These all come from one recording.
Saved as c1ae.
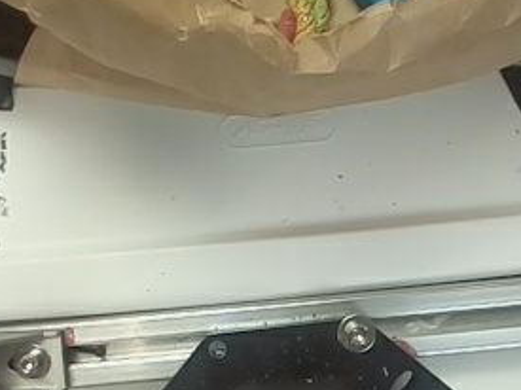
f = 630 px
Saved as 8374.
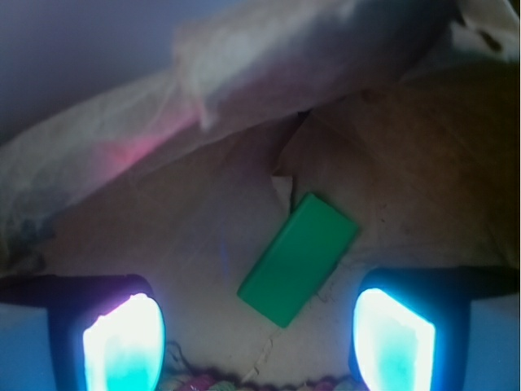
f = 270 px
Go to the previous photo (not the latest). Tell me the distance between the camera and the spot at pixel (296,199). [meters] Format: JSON {"answer_m": 0.28}
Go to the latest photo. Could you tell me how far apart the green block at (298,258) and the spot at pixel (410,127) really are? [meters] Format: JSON {"answer_m": 0.09}
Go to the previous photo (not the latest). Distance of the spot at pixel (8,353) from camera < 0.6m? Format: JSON {"answer": true}
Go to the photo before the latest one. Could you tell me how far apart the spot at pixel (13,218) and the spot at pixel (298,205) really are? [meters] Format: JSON {"answer_m": 0.13}
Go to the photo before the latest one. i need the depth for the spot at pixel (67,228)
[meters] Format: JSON {"answer_m": 0.28}
